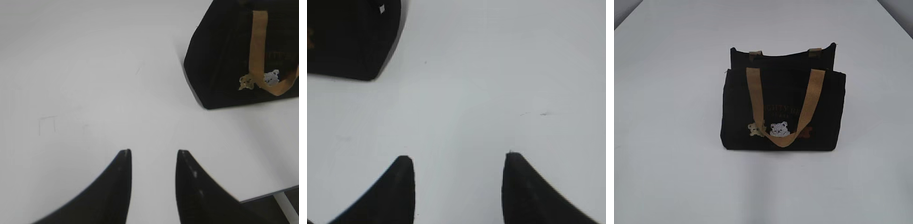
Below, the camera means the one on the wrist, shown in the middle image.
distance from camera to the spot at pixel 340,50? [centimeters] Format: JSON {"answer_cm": 38}
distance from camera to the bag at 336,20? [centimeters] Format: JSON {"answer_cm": 35}
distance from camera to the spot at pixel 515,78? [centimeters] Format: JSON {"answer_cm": 43}
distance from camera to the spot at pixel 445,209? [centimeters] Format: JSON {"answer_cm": 33}
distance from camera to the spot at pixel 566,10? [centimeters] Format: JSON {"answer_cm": 51}
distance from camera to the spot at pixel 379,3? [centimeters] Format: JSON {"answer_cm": 40}
